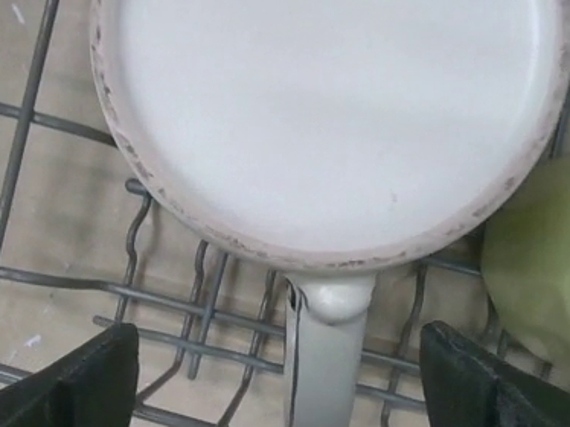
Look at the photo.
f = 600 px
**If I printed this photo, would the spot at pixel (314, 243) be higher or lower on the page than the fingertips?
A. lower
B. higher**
B

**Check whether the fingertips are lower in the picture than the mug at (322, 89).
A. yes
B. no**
A

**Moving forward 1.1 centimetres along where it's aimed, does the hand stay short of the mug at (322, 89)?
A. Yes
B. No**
A

